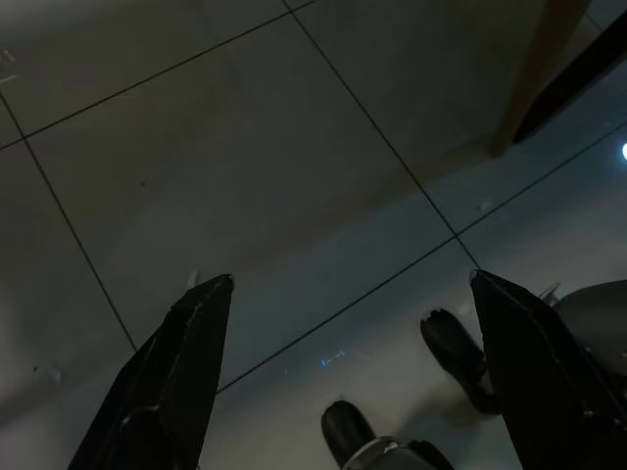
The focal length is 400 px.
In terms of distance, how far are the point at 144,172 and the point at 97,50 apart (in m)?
0.287

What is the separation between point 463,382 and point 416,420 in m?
0.097

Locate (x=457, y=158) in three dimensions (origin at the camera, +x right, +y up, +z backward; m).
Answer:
(0.279, 0.152, -0.810)

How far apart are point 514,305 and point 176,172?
30.98 inches

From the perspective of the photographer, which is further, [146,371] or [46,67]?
[46,67]

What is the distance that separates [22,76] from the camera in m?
0.798

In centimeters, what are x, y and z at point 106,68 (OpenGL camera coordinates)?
(-44.0, 33.8, -81.0)

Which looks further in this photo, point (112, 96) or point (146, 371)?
point (112, 96)

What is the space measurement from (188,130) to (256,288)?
361 millimetres

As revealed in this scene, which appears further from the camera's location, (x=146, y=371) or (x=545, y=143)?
(x=545, y=143)

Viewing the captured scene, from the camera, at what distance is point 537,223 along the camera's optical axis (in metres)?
0.774

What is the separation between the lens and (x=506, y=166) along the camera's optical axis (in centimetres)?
81.5

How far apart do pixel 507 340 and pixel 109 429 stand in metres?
0.081

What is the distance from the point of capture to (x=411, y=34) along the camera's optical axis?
901 mm

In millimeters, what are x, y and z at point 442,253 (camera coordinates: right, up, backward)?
(227, -38, -738)

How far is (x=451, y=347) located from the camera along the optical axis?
632 millimetres

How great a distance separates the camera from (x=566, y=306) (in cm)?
33.5

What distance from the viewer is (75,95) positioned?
0.792m

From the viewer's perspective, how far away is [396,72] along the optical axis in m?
0.867

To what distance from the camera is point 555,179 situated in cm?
81.2

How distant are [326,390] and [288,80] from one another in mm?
619
